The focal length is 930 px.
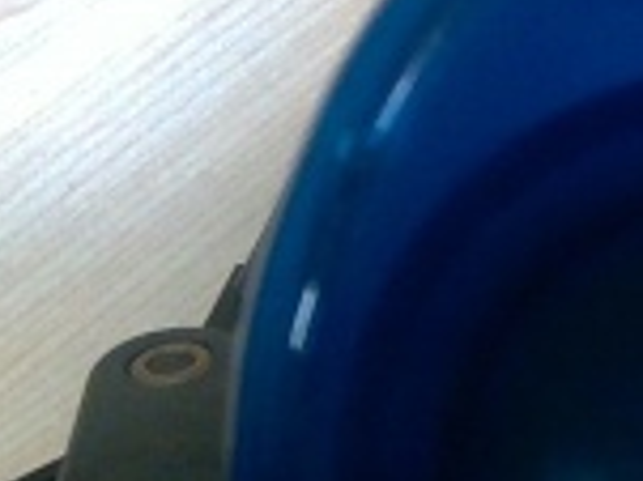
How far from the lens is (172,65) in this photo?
0.652 feet

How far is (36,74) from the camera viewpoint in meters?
0.204

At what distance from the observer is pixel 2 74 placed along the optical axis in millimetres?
205

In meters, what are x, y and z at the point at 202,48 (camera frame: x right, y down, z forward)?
(-0.024, -0.040, 0.198)

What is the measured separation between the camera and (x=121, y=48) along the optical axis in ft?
0.658

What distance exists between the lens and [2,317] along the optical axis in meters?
0.208

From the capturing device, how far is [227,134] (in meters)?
0.197

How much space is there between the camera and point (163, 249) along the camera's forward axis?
201 mm

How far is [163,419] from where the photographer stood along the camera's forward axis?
0.075m

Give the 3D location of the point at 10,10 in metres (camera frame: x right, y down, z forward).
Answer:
(-0.064, -0.049, 0.204)

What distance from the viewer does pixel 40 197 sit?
20.5 cm
